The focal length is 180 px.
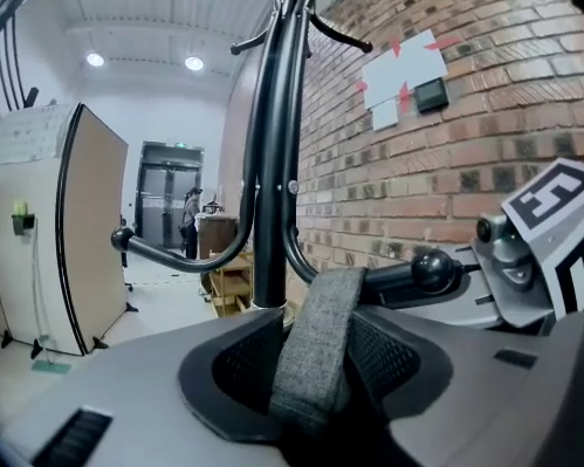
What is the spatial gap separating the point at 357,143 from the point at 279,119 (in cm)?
51.7

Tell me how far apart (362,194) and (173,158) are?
193.05 inches

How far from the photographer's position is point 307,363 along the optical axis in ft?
0.239

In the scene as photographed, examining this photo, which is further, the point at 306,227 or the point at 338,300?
the point at 306,227

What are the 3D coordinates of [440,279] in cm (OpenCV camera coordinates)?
(6.6, 2.2, 6.2)

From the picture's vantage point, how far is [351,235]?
1.949 feet

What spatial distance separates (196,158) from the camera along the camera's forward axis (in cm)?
405.1

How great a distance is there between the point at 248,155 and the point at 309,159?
29.05 inches

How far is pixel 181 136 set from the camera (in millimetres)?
3787

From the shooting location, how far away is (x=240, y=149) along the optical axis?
2262mm

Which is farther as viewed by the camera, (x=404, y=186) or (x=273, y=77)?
(x=404, y=186)

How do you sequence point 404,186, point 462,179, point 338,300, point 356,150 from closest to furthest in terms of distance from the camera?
point 338,300 → point 462,179 → point 404,186 → point 356,150

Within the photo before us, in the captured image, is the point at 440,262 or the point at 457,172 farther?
the point at 457,172

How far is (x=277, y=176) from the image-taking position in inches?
5.77

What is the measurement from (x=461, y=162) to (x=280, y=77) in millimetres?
414

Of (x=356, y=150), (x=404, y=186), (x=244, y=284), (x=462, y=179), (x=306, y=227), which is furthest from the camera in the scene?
(x=244, y=284)

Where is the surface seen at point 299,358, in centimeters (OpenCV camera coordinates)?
(0.2, 6.0, 7.6)

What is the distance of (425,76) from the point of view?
0.971ft

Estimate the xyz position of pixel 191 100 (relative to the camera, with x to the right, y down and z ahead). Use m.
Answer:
(-2.747, -3.413, 3.680)

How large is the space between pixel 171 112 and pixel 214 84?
55.23 inches

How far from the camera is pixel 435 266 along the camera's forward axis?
6.3cm

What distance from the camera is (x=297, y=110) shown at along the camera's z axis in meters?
0.143

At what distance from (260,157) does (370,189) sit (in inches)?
18.19
